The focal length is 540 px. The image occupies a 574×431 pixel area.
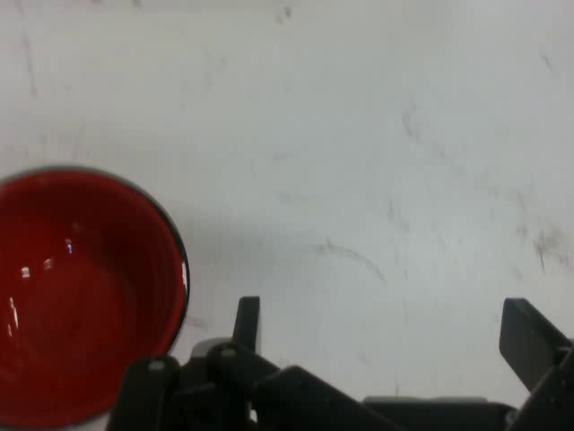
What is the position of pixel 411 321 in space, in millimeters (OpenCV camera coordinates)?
(82, 71, 361)

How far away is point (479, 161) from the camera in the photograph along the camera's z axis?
0.417 m

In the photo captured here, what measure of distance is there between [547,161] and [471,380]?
0.185m

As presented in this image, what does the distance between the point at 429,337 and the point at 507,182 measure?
13.8 cm

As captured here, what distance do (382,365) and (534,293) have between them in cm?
12.4

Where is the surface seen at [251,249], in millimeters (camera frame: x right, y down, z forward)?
(-24, 23, 364)

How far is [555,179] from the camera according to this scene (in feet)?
1.378

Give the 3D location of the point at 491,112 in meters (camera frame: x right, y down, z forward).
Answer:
(0.163, -0.081, 0.436)

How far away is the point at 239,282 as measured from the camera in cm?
35.5

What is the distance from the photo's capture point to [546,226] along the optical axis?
15.87 inches

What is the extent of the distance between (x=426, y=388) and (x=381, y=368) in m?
0.031

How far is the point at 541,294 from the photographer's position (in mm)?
382

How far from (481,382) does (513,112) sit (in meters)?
0.216

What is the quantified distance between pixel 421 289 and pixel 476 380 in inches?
2.60

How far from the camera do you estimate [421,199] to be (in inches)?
15.64

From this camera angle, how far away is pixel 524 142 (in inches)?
16.89

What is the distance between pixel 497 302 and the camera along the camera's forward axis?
1.231ft

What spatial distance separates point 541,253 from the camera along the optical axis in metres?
0.394
